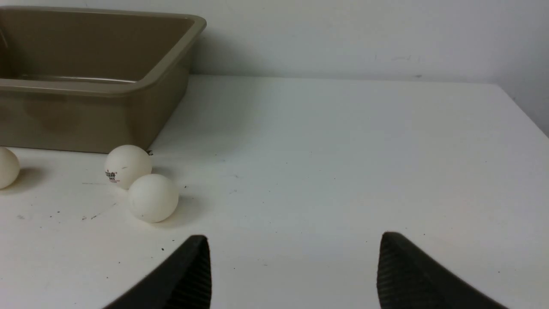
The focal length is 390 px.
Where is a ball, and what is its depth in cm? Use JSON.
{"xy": [128, 164], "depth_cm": 34.5}
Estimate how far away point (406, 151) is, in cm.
43.5
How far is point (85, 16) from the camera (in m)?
0.505
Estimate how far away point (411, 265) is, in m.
0.094
